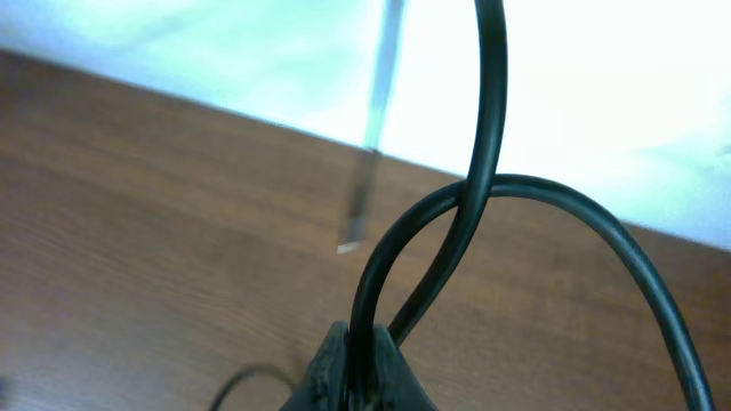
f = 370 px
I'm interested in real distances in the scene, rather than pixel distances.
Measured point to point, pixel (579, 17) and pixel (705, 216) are 287 mm apart.
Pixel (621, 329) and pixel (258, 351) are 387 mm apart.
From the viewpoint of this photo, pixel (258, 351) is 396 mm away.
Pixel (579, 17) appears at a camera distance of 227 mm.
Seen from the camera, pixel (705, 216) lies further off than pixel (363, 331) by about 289 mm.
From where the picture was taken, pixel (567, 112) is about 304 mm away.
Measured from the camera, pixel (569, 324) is 392 mm away.
